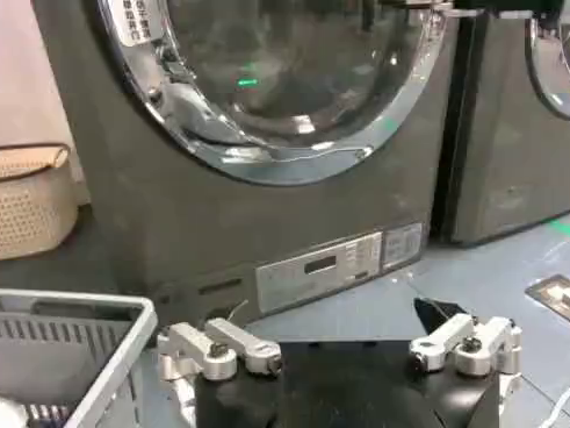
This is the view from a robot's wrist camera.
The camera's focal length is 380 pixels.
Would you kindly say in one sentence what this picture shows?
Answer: The picture shows a robot's view of grey front-loading laundry machines, with two baskets off to the left.
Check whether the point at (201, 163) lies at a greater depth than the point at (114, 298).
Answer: Yep
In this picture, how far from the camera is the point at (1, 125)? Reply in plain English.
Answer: In camera coordinates, the point at (1, 125) has a depth of 50.3 inches.
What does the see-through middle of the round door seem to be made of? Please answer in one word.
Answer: Glass
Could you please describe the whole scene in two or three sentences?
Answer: A large grey front-loading laundry machine with a round glass door stands on a bluish-grey floor, with part of a similar machine to its right. A beige basket and a grey slatted basket are on the left. Parts of the robot, with silver-coloured joints and a black body, are visible along the bottom.
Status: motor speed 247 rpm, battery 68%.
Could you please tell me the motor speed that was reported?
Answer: The reported motor speed is 247 rpm.
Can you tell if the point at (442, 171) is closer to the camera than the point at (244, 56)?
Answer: Nope
